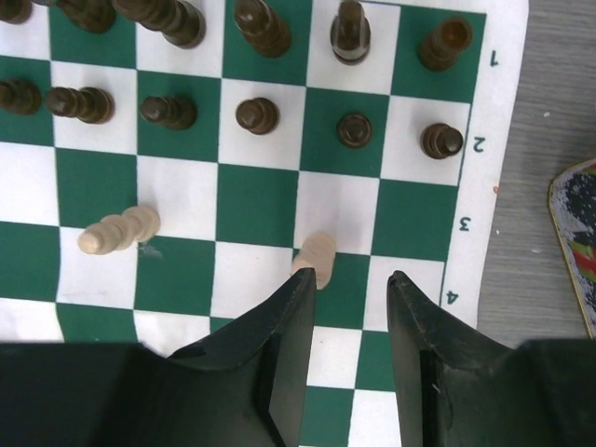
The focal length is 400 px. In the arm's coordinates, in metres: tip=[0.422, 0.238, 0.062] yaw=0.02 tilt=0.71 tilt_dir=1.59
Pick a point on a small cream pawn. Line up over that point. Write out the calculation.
Small cream pawn: pixel (316, 256)
Spot straight below the gripper: (349, 251)
Offset right in the picture: about -0.014 m
Offset up in the picture: about 0.003 m
Picture right, in the arm's axes = (cos(yaw), sin(yaw)) = (cos(0.02), sin(0.02)) = (1.000, 0.020)
Picture up, in the arm's axes = (-sin(yaw), cos(yaw)) = (-0.020, 1.000)
Move = offset right * picture right + offset up * picture up = -0.014 * (1.000, 0.020) + 0.003 * (-0.020, 1.000) = (-0.014, 0.003) m
Target = tip + move = (0.422, 0.238) + (-0.014, 0.003) = (0.408, 0.241) m
Length of the move = sqrt((-0.014)^2 + 0.003^2) = 0.014 m
Lined up already (within 0.02 m)? 0.014 < 0.02, so yes
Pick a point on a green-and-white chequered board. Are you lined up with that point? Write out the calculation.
Green-and-white chequered board: pixel (244, 191)
Spot straight below the gripper: (349, 251)
Offset right in the picture: about -0.048 m
Offset up in the picture: about 0.029 m
Picture right, in the arm's axes = (cos(yaw), sin(yaw)) = (cos(0.02), sin(0.02)) = (1.000, 0.020)
Picture up, in the arm's axes = (-sin(yaw), cos(yaw)) = (-0.020, 1.000)
Move = offset right * picture right + offset up * picture up = -0.048 * (1.000, 0.020) + 0.029 * (-0.020, 1.000) = (-0.049, 0.028) m
Target = tip + move = (0.422, 0.238) + (-0.049, 0.028) = (0.373, 0.266) m
Length of the move = sqrt((-0.049)^2 + 0.028^2) = 0.056 m
Lined up (within 0.02 m)? 0.056 >= 0.02, so no
